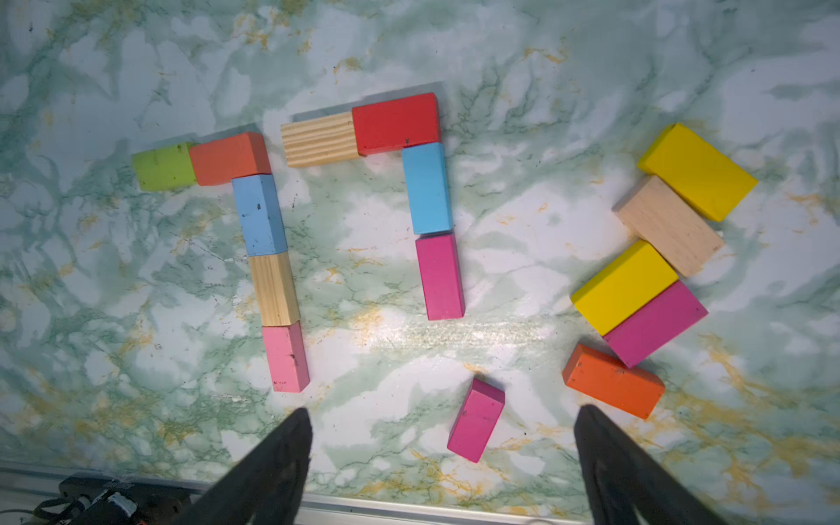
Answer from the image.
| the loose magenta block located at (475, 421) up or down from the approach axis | down |
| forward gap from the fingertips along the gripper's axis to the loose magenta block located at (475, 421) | 9.4 cm |
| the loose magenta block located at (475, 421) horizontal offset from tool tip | 3.1 cm to the right |
